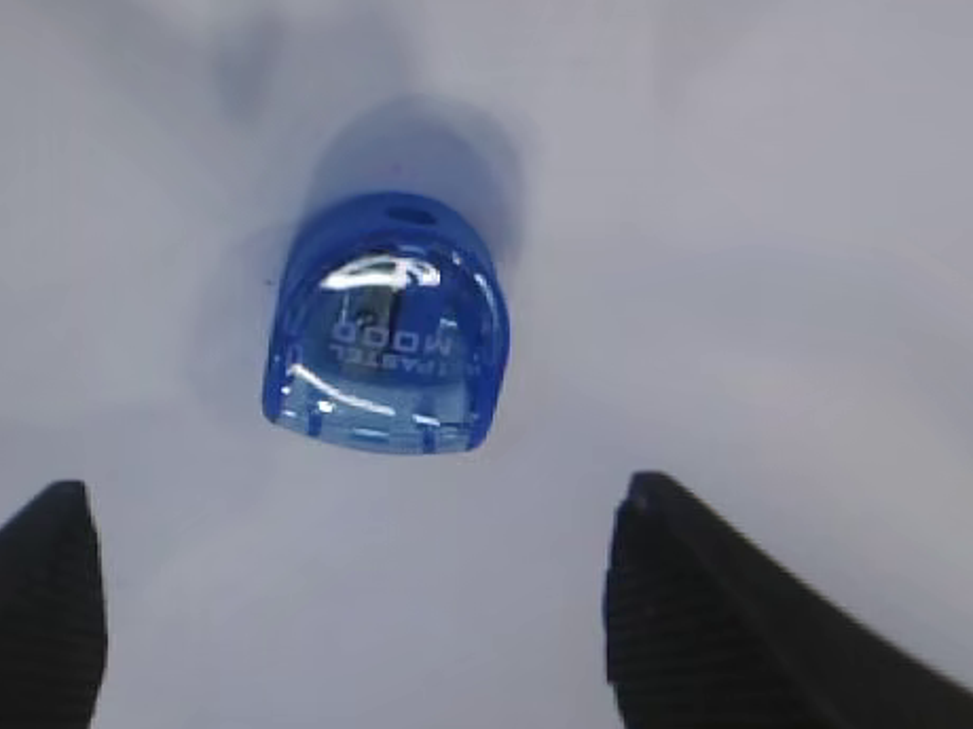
Planning a pinch grasp: is the blue pencil sharpener seen at 390,334 narrower than the 8 cm finger gap? True or false?
true
